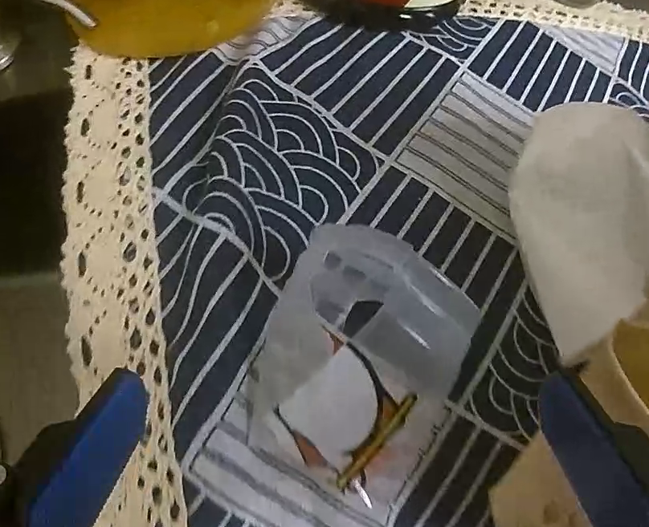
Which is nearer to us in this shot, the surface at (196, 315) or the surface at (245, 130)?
surface at (196, 315)
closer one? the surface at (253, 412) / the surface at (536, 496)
surface at (536, 496)
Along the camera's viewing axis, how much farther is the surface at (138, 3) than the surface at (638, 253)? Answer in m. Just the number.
0.044
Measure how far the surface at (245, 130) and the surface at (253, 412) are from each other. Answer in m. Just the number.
0.109
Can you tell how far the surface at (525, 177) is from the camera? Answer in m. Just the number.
0.173
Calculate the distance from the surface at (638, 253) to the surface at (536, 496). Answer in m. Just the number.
0.082
